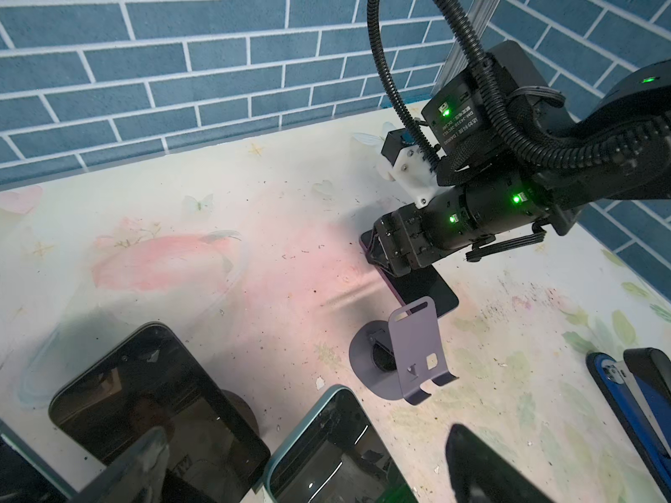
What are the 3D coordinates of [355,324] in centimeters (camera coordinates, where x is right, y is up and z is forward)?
(2.3, -8.6, 34.8)

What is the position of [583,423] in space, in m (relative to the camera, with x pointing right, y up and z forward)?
(0.284, -0.186, 0.344)

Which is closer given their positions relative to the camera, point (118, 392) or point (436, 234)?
point (118, 392)

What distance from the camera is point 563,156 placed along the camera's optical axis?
0.587 ft

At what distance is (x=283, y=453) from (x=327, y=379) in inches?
6.39

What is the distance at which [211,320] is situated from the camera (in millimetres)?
310

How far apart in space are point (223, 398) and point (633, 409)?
1.511ft

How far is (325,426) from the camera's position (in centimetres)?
16.2

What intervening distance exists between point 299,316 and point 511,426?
0.861 feet

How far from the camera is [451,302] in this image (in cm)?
39.1

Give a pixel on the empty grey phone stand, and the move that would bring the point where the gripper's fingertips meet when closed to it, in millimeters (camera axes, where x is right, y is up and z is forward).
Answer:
(414, 348), offset (85, -29, 183)

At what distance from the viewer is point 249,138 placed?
502 millimetres

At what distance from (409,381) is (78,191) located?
0.48m

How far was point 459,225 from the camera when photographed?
0.27 m

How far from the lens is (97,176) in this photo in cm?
38.8

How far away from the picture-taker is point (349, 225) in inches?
17.28

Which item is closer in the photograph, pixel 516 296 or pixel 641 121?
pixel 641 121

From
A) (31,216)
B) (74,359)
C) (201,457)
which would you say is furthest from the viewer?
(31,216)
